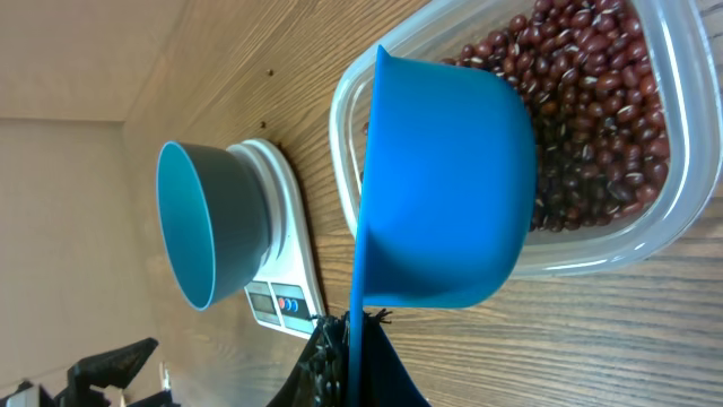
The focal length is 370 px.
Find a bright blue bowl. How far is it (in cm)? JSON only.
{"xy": [209, 193], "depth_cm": 30.0}
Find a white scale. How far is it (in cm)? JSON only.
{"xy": [282, 289], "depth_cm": 39.5}
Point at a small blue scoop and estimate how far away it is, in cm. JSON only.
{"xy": [450, 169], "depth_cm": 9.8}
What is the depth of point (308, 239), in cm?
37.8
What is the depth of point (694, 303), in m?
0.159
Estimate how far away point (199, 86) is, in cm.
54.9
